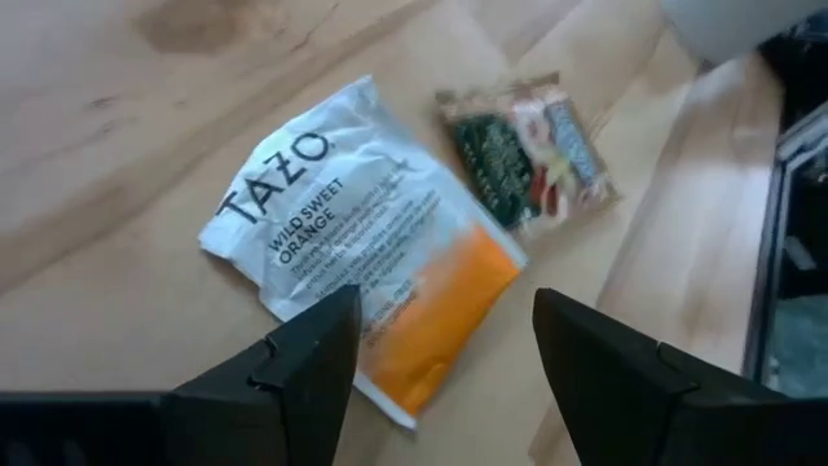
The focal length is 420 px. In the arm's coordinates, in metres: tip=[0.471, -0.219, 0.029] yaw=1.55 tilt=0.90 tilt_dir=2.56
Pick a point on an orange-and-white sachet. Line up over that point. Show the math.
Orange-and-white sachet: pixel (365, 256)
Spot straight below the gripper: (435, 315)
Offset right in the picture ≈ -0.021 m
Offset up in the picture ≈ 0.014 m
Picture right, in the arm's axes = (cos(yaw), sin(yaw)) = (cos(1.55), sin(1.55)) = (0.021, 1.000)
Picture up, in the arm's axes = (-sin(yaw), cos(yaw)) = (-1.000, 0.021)
Move = offset right × picture right + offset up × picture up = -0.021 × (0.021, 1.000) + 0.014 × (-1.000, 0.021) = (-0.014, -0.021) m
New position = tip + move = (0.471, -0.219) + (-0.014, -0.021) = (0.457, -0.240) m
Length of the move = √((-0.014)² + (-0.021)²) = 0.025 m
Lined up before moving (within 0.02 m)? 0.025 ≥ 0.02, so no
